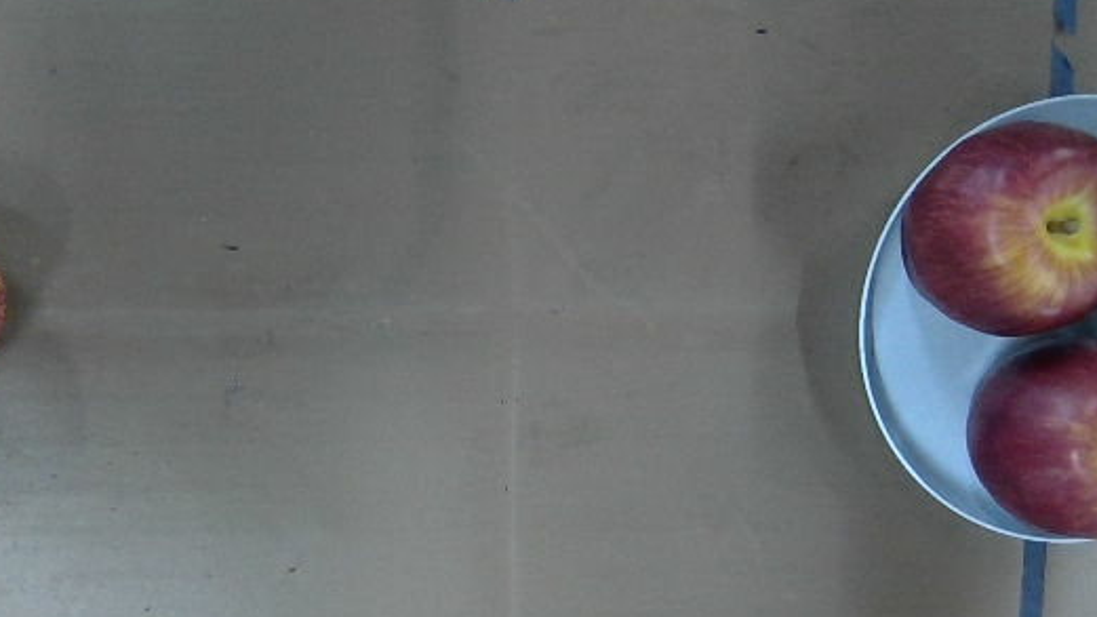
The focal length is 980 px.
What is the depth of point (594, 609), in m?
0.435
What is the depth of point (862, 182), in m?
0.414
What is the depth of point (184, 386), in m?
0.422
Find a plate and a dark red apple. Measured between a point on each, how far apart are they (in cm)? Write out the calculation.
Plate: at (923, 365), depth ≈ 41.3 cm
Dark red apple: at (1013, 220), depth ≈ 34.7 cm
Gap across the image ≈ 4.6 cm
Depth gap = 41.3 - 34.7 = 6.6 cm
Distance = √(gap across the image² + depth gap²) = √(4.6² + 6.6²) = 8.0 cm
